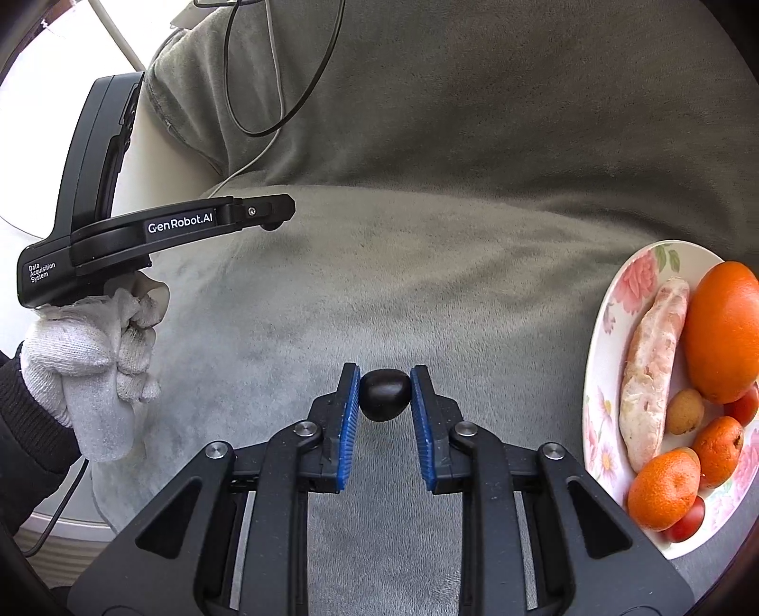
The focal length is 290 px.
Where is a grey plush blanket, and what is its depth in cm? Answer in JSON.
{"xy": [510, 148], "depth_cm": 17.4}
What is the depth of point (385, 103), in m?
0.18
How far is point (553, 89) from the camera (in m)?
0.12
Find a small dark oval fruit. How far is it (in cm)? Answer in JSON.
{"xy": [383, 390], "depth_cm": 11.3}
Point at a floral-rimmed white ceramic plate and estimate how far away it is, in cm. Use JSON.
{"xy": [605, 454], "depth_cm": 8.5}
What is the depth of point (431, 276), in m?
0.17
